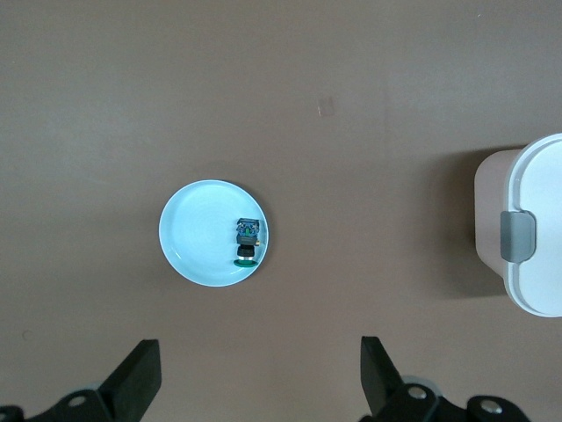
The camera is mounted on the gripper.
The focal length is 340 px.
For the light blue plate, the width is 18.3 cm.
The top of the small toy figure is 3.2 cm above the tabletop.
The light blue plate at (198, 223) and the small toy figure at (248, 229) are 9.0 cm apart.
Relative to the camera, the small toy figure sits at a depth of 55.8 cm.
